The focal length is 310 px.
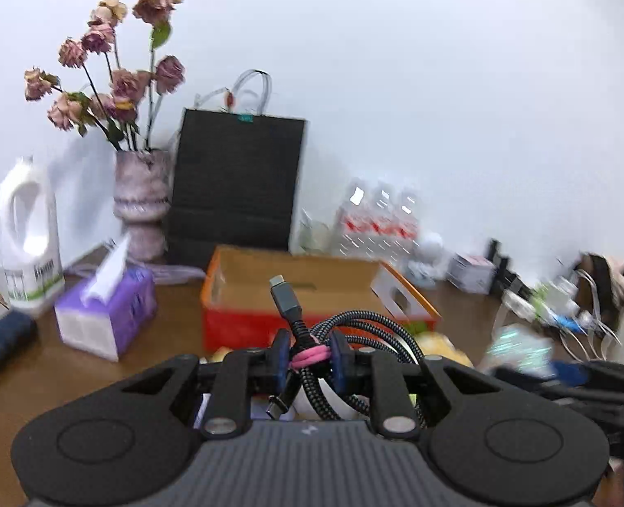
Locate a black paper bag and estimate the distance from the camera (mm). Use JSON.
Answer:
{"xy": [234, 184], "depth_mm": 571}

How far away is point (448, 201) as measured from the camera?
734mm

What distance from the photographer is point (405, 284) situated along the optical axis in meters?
0.529

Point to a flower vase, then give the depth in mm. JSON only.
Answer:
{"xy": [142, 204], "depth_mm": 560}

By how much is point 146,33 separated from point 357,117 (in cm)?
57.4

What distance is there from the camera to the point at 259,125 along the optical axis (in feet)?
1.807

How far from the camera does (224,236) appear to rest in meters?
0.596

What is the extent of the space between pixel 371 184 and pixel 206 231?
1.266 ft

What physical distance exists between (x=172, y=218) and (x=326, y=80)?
1.485ft

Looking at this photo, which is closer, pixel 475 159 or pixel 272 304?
pixel 272 304

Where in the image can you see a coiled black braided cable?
[379, 333]

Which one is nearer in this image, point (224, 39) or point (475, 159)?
point (224, 39)

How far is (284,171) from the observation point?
0.574m

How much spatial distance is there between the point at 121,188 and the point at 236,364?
2.002ft

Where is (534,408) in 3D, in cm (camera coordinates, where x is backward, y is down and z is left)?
(-5.3, 3.8, -5.5)

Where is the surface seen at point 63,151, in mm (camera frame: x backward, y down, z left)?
(-600, -286, 681)

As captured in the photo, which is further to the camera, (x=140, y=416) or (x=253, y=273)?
(x=253, y=273)

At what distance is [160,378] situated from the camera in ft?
0.251

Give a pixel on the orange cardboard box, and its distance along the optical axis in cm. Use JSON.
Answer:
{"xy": [247, 319], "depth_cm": 36.0}

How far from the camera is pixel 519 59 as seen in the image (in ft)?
1.987

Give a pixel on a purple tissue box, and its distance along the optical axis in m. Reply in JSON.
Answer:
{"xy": [107, 311], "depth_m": 0.296}

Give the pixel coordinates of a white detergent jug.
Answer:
(28, 237)

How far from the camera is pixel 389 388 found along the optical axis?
0.244 ft
